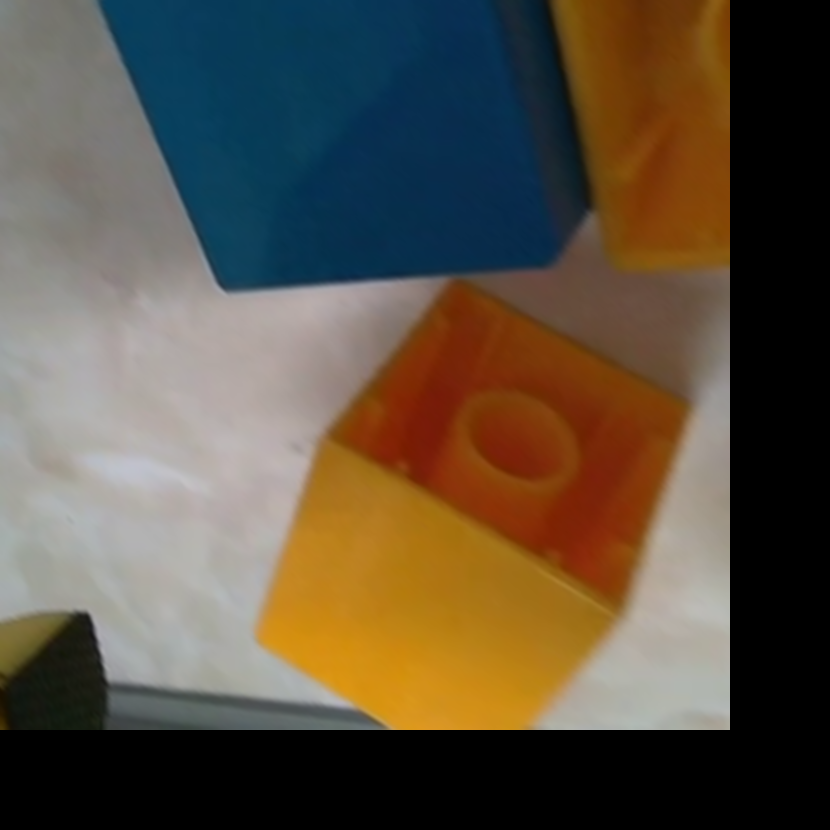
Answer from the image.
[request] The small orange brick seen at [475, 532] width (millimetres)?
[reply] approximately 31 mm
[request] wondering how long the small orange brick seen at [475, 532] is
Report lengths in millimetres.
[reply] approximately 48 mm
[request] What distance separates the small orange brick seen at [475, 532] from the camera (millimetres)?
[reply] approximately 84 mm
